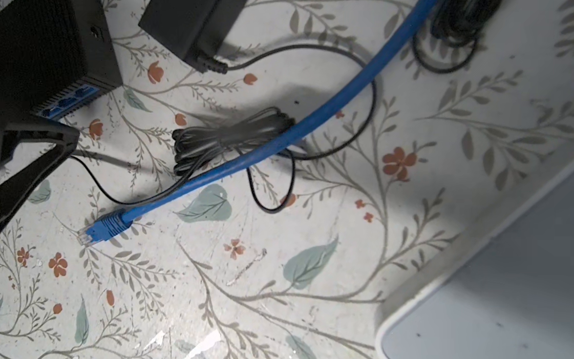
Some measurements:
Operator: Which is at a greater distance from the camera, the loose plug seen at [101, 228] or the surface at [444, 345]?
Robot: the loose plug seen at [101, 228]
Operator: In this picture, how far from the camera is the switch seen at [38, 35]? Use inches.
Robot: 6.8 in
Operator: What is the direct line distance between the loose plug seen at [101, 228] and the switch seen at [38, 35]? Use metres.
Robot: 0.109 m
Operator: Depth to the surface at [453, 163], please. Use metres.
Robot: 0.164 m
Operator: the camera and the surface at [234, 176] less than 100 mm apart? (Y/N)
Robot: N
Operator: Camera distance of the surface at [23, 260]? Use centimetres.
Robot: 21.5 cm
